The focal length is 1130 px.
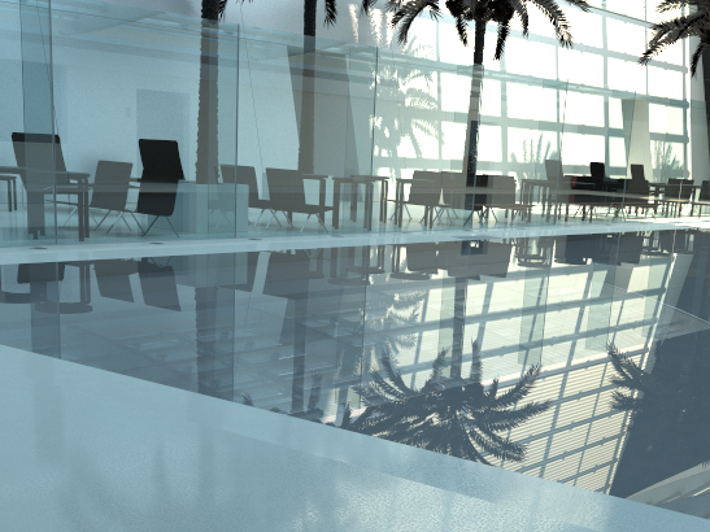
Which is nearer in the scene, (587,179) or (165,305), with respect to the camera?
(165,305)

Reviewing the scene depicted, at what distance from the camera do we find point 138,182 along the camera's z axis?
1408 centimetres

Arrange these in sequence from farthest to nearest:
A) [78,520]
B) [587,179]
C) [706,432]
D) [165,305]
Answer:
[587,179], [165,305], [706,432], [78,520]

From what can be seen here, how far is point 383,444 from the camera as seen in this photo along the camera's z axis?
526cm

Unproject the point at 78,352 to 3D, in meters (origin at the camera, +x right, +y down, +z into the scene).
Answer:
(-1.73, 0.54, 7.18)

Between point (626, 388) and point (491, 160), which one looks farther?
point (491, 160)

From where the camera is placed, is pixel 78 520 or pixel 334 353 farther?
pixel 334 353

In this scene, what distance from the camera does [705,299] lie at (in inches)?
467

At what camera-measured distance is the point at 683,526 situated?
4.23 m

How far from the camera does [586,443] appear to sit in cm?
550

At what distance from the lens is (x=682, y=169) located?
26.3m

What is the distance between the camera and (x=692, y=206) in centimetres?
2701

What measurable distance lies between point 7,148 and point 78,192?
3.35 feet

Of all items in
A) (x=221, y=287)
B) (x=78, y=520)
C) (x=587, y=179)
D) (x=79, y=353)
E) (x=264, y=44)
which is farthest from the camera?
(x=587, y=179)

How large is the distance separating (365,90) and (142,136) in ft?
14.0

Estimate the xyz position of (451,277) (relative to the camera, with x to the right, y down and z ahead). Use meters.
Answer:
(1.06, 0.13, 12.62)

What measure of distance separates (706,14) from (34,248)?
22.0m

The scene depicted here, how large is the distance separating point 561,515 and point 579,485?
53cm

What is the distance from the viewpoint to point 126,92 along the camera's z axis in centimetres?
1386

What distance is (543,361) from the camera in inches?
303

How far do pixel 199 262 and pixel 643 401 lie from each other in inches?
277

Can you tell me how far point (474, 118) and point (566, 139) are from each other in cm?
317

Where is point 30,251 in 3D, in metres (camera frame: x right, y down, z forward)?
(-3.47, -0.13, 12.50)
